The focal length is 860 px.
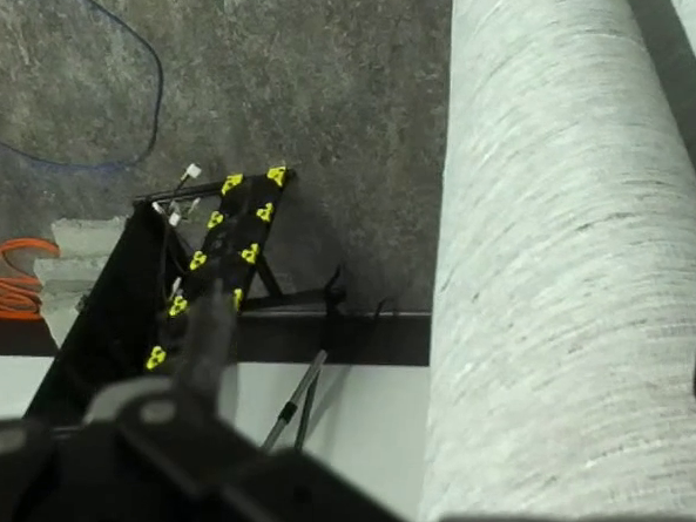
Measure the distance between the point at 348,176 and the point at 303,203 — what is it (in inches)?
5.01

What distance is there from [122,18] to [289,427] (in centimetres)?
88.0

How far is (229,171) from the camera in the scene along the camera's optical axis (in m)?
1.817

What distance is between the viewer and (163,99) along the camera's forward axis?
1742 millimetres

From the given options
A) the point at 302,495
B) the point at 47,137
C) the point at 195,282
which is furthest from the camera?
the point at 47,137

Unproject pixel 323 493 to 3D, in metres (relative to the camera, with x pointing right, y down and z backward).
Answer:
(-0.003, 0.025, -0.094)

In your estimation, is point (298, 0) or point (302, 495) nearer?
point (302, 495)

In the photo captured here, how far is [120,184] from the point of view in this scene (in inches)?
75.55

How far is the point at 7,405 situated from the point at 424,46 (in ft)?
4.309

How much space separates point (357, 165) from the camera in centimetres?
172.8

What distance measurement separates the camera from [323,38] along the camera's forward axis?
5.157 ft

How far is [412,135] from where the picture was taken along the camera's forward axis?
1.655 metres

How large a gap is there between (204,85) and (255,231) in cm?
35.9

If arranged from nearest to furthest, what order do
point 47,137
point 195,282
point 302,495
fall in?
point 302,495
point 195,282
point 47,137

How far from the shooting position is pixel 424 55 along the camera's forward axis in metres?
1.550

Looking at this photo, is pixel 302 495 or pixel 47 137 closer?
pixel 302 495

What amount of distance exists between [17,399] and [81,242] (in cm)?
42.3

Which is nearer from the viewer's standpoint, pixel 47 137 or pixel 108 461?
pixel 108 461

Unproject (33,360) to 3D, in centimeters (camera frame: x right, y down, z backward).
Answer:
(-79.8, 25.3, -215.7)

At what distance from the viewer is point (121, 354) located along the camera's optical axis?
1639 millimetres

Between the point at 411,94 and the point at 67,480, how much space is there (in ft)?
5.044

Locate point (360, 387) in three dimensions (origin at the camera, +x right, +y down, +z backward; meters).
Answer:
(0.025, 0.260, -1.796)

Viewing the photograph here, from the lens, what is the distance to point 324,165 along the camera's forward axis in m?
1.748
